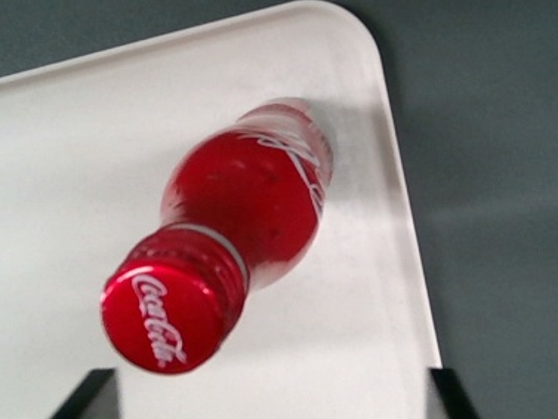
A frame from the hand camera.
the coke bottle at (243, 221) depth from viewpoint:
153 millimetres
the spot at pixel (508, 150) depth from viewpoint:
279 millimetres
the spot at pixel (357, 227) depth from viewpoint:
298 millimetres
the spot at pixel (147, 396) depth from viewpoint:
342 millimetres
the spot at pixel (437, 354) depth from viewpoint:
312 millimetres
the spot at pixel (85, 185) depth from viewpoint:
309 millimetres
